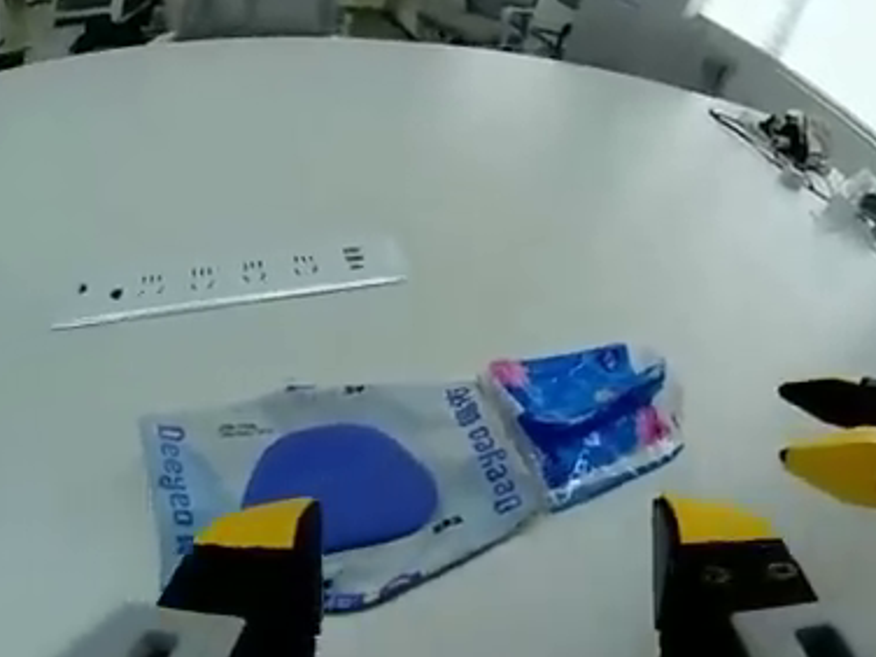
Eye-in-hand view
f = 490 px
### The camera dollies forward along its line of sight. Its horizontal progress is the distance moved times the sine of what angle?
approximately 42°

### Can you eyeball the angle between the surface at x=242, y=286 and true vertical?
approximately 90°

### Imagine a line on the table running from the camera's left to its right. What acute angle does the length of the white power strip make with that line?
approximately 23°

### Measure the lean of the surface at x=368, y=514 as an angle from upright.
approximately 86°

